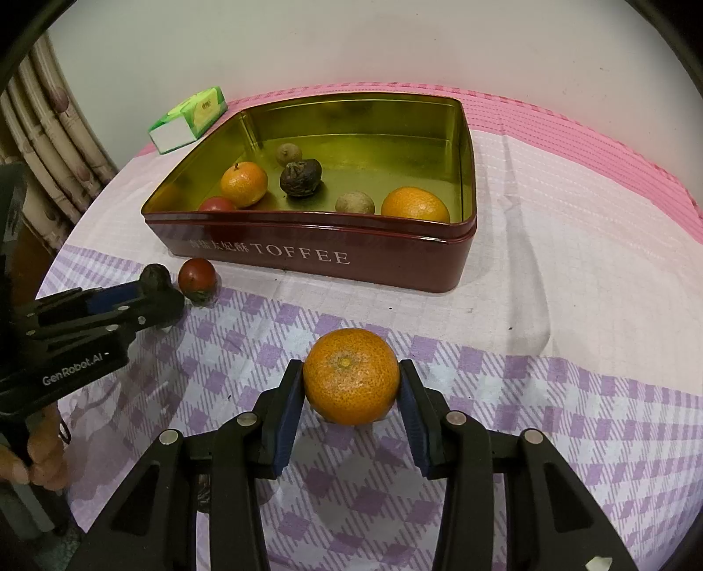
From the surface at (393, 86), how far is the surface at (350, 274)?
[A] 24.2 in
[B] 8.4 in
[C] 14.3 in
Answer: [C]
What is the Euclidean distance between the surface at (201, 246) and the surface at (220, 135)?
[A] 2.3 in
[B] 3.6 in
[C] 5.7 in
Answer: [C]
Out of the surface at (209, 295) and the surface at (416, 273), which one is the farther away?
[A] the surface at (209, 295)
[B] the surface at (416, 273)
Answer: [A]
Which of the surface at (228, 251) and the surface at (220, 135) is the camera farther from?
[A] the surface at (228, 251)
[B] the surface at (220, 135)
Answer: [B]
